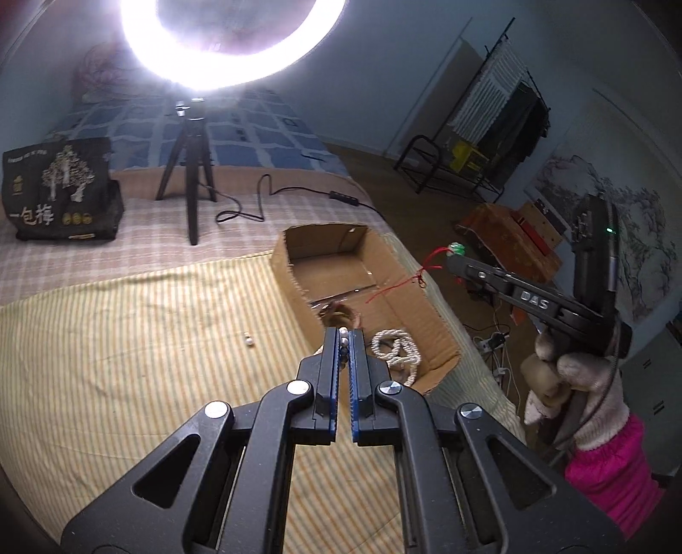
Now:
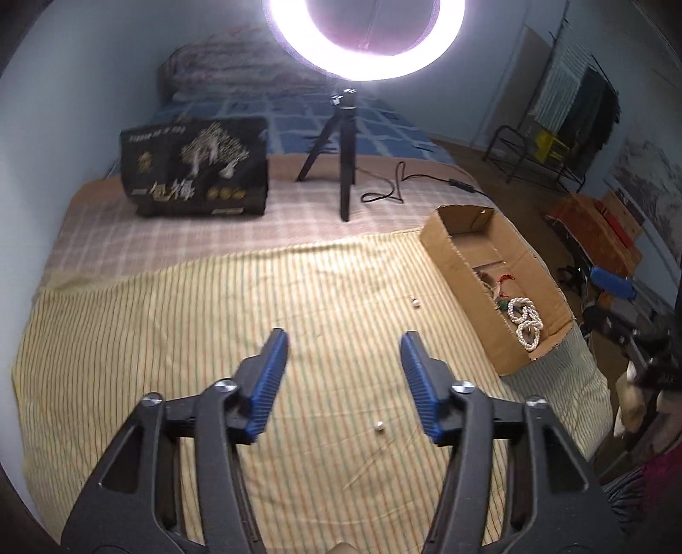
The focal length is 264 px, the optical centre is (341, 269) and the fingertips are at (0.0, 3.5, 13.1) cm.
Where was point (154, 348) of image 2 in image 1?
[20, 380]
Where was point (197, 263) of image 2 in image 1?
[50, 294]
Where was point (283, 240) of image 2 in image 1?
[124, 268]
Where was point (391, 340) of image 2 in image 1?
[216, 384]
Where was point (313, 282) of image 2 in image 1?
[143, 317]
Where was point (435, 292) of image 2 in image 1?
[277, 327]
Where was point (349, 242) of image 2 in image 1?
[184, 270]
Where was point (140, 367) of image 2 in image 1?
[13, 397]
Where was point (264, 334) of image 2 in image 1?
[96, 371]
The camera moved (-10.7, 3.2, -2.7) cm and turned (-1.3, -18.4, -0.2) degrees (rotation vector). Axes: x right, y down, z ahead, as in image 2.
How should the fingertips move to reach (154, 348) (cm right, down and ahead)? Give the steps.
Same point in image 1: (20, 380)
Lens distortion: too large to triangulate
Depth: about 22.4 cm
Right of the camera: about -20.5 cm
Down from the camera: about 8.7 cm
From the fingertips = (right, down, depth) - fingertips = (-20.5, 8.7, 22.4) - (0.0, 3.5, 13.1) = (-20.5, 5.2, 9.3) cm
Would closing now pinch that exact spot? no
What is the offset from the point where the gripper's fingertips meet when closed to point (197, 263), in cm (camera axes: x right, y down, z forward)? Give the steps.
Same point in image 1: (50, 294)
Lens distortion: too large to triangulate
Depth: about 30.3 cm
Right of the camera: about -18.5 cm
Down from the camera: about -0.7 cm
From the fingertips = (right, down, depth) - fingertips = (-18.5, -0.7, 30.3) - (0.0, 3.5, 13.1) = (-18.5, -4.2, 17.2) cm
Would closing now pinch that exact spot? no
